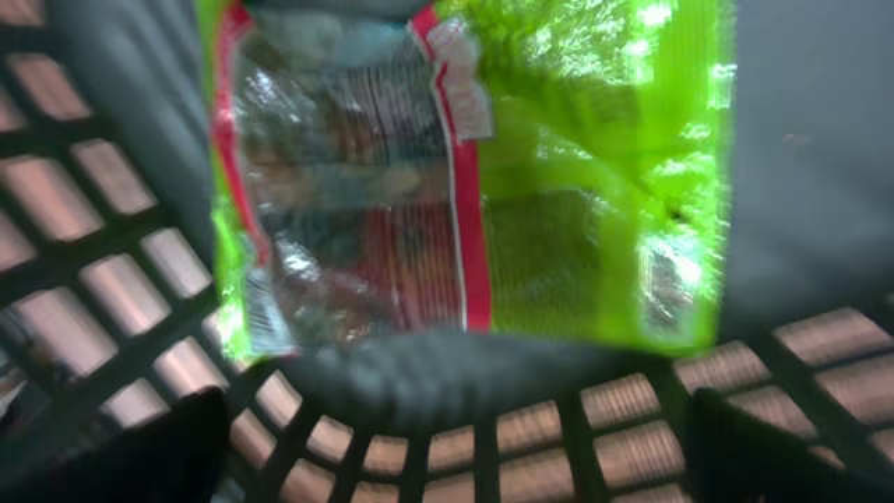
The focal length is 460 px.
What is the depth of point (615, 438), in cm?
15.7
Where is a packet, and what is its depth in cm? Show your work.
Position in the image: (470, 166)
Edge pixels: (215, 178), (725, 178)
Apparent size = 725 - 215 = 510 px
Real size: about 16.6 cm
Distance = focal length * real size / apparent size = 460 * 16.6 / 510 = 15.0 cm
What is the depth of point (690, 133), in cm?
14.2
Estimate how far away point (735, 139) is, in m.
0.152
